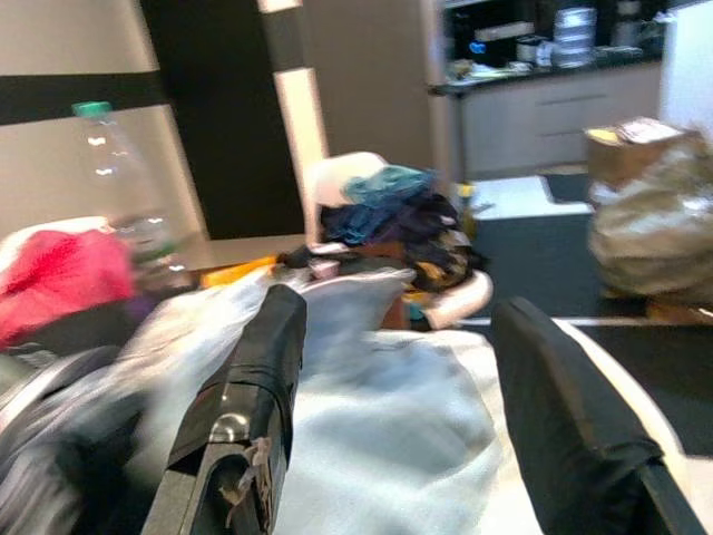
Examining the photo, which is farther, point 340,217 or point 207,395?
point 340,217

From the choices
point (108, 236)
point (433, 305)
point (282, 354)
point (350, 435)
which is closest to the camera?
point (282, 354)

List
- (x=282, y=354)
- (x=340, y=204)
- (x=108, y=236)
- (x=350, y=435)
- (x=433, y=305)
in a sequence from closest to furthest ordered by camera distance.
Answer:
(x=282, y=354), (x=350, y=435), (x=108, y=236), (x=433, y=305), (x=340, y=204)

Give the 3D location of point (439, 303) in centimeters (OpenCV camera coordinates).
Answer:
(19.3, 9.8, 109.0)

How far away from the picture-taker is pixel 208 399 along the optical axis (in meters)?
0.068

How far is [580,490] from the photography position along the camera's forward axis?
64 mm

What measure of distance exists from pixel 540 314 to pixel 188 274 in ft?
2.357

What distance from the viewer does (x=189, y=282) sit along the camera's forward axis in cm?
73.1

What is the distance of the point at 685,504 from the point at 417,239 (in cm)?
105.7

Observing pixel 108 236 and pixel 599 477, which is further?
pixel 108 236

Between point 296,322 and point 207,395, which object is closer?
point 207,395

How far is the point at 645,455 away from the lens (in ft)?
0.199

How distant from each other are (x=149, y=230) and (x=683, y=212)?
1422 millimetres

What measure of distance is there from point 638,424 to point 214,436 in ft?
0.199

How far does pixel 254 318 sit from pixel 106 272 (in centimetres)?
52.6

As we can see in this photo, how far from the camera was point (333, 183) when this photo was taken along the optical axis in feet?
4.543

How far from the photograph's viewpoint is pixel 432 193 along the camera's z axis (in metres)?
1.203

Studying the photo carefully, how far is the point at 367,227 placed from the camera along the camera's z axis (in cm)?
118.3

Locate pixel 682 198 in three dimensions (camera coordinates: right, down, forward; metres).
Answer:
(0.989, -0.196, 1.385)

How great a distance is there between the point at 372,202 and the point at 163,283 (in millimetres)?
696

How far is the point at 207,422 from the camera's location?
0.212 feet

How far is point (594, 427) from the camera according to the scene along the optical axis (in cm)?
6.6

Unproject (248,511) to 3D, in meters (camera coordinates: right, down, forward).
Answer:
(-0.015, 0.034, 0.062)
